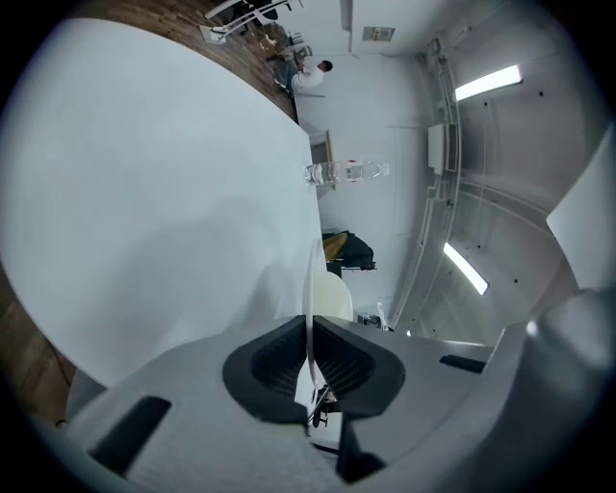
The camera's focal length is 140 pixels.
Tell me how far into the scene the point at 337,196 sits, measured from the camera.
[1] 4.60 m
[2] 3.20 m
[2]

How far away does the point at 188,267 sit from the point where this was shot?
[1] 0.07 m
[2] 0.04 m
[1]

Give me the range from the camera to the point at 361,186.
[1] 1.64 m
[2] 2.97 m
[2]

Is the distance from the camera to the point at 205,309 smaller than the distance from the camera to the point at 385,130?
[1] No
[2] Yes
[2]

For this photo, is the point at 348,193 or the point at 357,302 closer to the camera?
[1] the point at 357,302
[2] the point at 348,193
[2]

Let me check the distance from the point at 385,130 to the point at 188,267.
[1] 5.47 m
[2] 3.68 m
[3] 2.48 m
[2]

